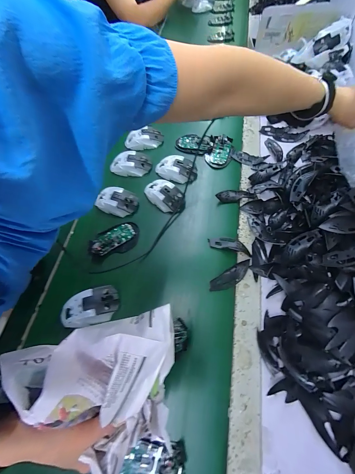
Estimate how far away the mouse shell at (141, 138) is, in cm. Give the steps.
Edges: (124, 142), (164, 136)
Actual size ~ 11.9 cm
Apparent size = sqrt((164 - 124)**2 + (142 - 136)**2) = 40 px
Focal length ~ 210 px
Depth = focal length * actual size / apparent size = 210 * 11.9 / 40 = 62.5 cm
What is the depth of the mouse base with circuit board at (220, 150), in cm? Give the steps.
Edges: (219, 135), (219, 169)
Actual size ~ 9.8 cm
Apparent size = 169 - 135 = 34 px
Depth = focal length * actual size / apparent size = 210 * 9.8 / 34 = 60.5 cm
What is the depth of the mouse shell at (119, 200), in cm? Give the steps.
Edges: (97, 196), (138, 207)
Actual size ~ 10.6 cm
Apparent size = sqrt((138 - 97)**2 + (207 - 196)**2) = 42 px
Depth = focal length * actual size / apparent size = 210 * 10.6 / 42 = 53.0 cm
